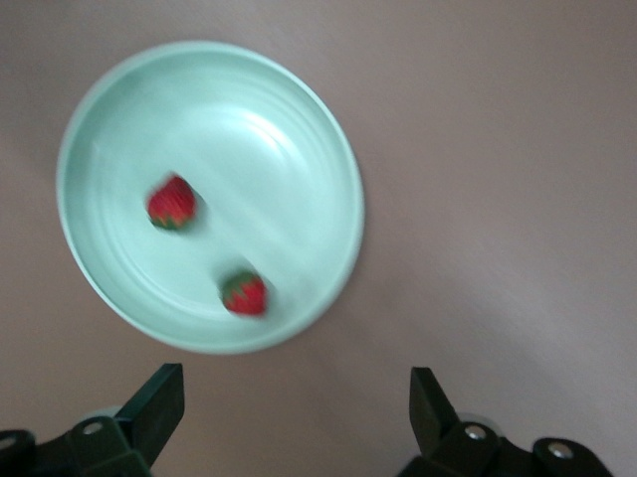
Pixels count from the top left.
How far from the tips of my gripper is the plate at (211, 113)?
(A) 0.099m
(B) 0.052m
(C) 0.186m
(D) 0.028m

C

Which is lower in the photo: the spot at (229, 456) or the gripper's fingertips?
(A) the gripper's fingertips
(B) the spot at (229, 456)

B

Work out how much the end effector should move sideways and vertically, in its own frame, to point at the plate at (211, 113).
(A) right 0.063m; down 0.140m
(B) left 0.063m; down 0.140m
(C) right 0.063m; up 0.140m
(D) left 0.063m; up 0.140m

D

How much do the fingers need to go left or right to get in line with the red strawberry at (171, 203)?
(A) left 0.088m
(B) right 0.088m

A

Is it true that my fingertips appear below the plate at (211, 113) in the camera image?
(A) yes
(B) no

A

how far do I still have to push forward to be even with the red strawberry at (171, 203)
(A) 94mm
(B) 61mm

A

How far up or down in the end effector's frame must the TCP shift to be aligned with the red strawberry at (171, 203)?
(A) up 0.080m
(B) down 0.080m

A

